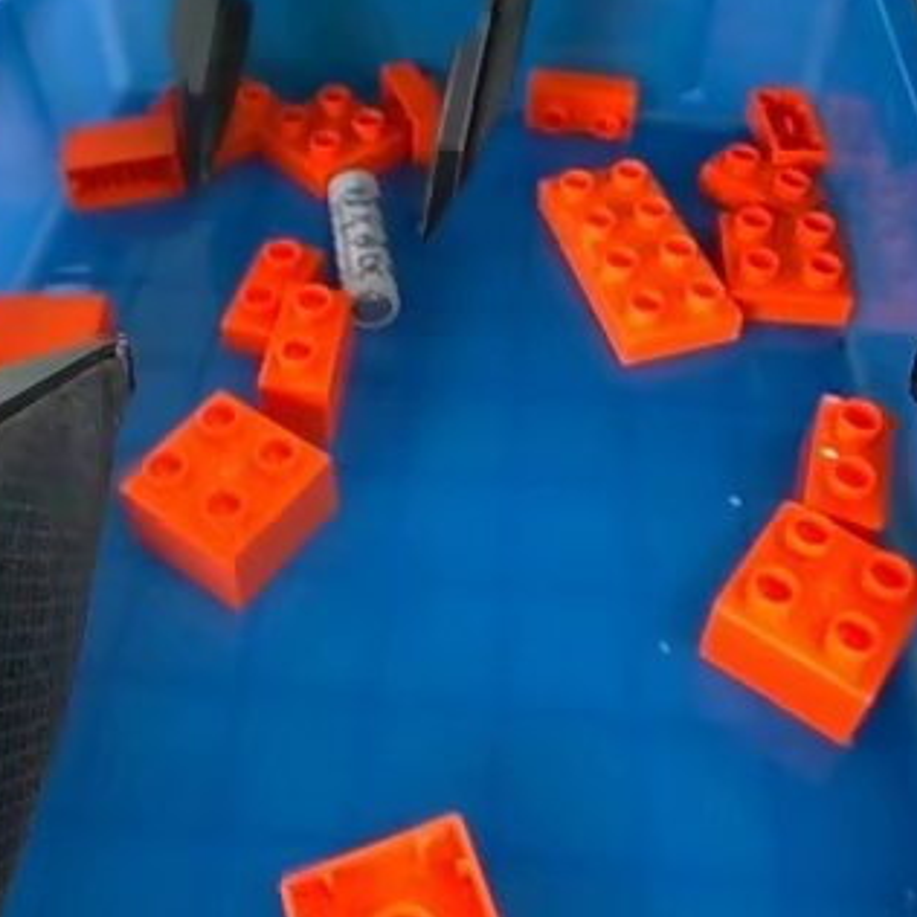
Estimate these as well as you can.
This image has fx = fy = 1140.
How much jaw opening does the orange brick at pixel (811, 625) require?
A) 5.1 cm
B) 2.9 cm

B

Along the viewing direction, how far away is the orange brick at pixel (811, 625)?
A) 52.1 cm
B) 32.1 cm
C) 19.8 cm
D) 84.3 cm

C

